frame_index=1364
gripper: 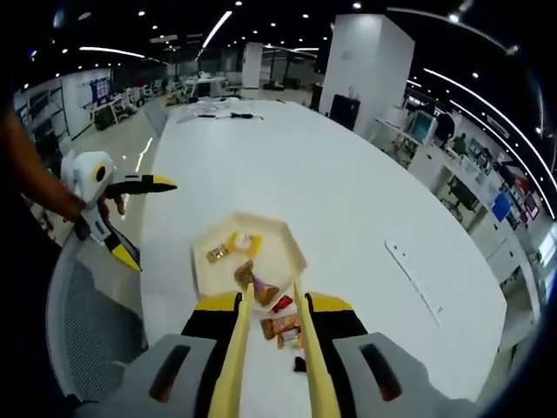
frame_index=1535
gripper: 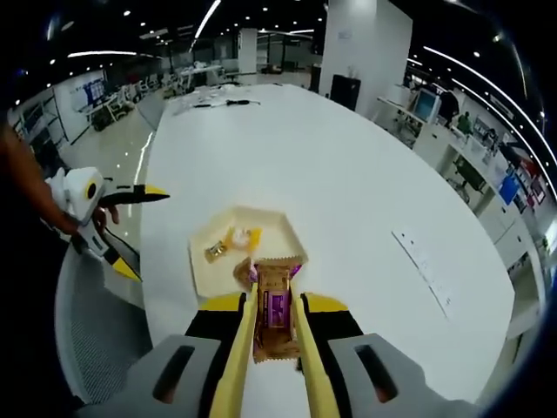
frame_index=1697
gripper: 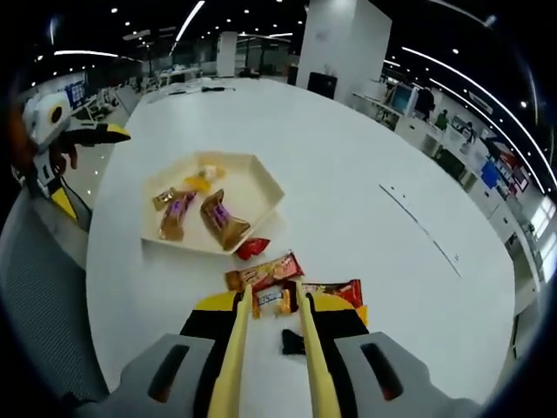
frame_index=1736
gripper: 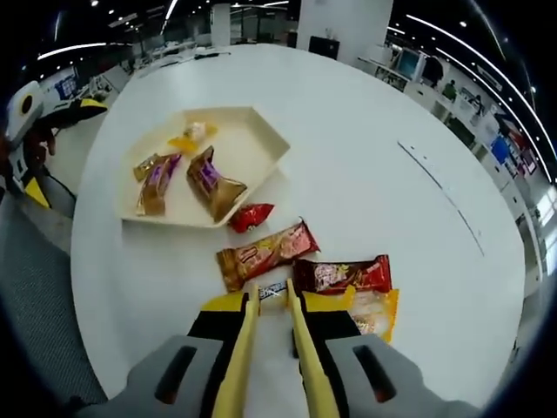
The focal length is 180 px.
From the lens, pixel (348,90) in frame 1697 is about 2.1 metres away.
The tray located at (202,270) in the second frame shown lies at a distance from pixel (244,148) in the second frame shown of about 0.4 metres.
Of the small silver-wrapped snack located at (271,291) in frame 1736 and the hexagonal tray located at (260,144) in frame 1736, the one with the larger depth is the hexagonal tray.
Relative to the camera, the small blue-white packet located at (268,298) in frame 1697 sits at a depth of 0.2 metres.
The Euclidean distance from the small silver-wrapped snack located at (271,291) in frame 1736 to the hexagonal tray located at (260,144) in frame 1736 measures 0.2 metres.
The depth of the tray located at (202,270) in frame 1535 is 0.3 metres.
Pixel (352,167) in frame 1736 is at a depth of 0.2 metres.
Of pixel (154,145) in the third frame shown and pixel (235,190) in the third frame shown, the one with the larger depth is pixel (154,145) in the third frame shown.
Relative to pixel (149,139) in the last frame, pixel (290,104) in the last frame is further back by 0.1 metres.
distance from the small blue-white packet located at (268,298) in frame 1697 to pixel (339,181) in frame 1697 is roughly 0.3 metres
